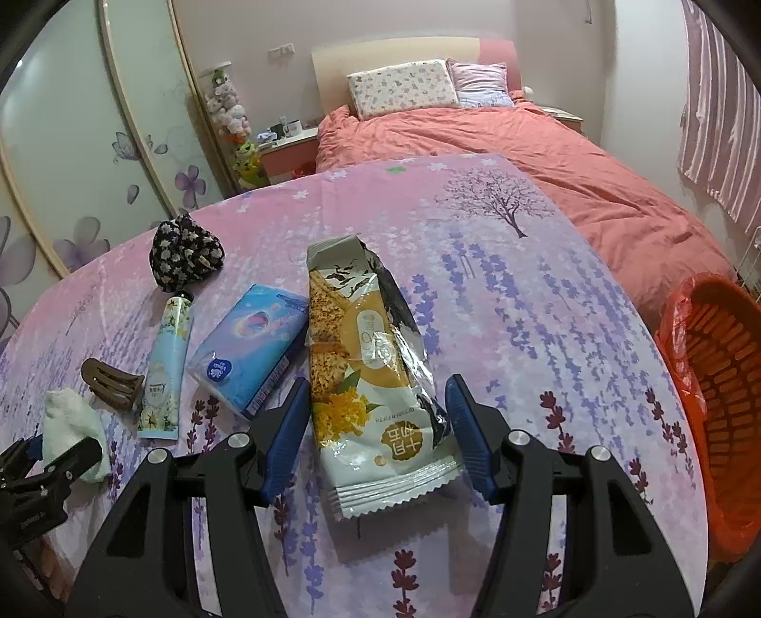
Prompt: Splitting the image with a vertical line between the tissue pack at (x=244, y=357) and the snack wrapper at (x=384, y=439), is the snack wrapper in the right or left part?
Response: right

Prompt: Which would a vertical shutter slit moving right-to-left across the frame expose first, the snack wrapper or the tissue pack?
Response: the snack wrapper

